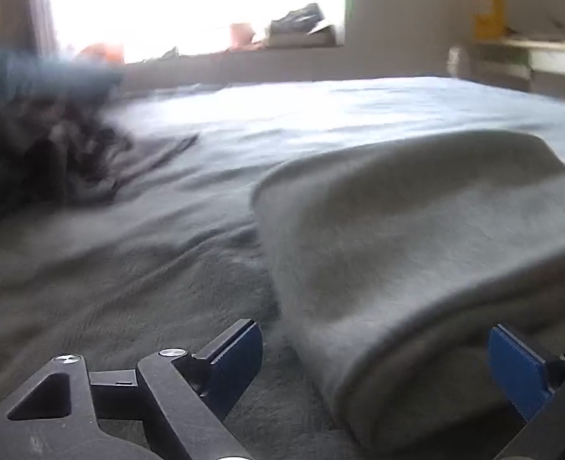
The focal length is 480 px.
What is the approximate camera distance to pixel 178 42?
2647 mm

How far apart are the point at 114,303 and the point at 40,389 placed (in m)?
0.204

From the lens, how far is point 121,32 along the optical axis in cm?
242.0

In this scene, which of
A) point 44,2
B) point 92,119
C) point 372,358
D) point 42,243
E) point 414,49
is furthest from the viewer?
point 414,49

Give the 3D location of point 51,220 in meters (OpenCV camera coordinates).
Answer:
(-0.236, -0.009, 0.454)

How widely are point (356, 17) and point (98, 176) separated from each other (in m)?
1.973

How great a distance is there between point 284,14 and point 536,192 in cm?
259.0

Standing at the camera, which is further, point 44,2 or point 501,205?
point 44,2

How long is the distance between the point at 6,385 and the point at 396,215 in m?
0.228

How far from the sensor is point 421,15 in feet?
7.208

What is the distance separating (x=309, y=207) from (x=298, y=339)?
92 mm

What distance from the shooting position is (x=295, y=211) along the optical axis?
0.275 metres

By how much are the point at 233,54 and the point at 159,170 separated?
5.872 ft

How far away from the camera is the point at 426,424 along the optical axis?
153 mm

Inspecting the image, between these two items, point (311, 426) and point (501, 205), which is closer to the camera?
point (311, 426)

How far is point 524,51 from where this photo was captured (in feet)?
6.192

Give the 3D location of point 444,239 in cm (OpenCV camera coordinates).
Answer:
(7.7, 0.5, 22.4)

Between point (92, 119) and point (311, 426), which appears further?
point (92, 119)

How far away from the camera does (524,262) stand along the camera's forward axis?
176 millimetres

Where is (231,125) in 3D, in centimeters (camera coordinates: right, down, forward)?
(-9.2, -18.1, 83.8)

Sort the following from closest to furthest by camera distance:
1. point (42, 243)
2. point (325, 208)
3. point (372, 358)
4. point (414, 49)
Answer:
point (372, 358) → point (325, 208) → point (42, 243) → point (414, 49)

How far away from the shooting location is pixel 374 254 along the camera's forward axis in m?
0.226

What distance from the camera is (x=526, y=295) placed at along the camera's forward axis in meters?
0.171
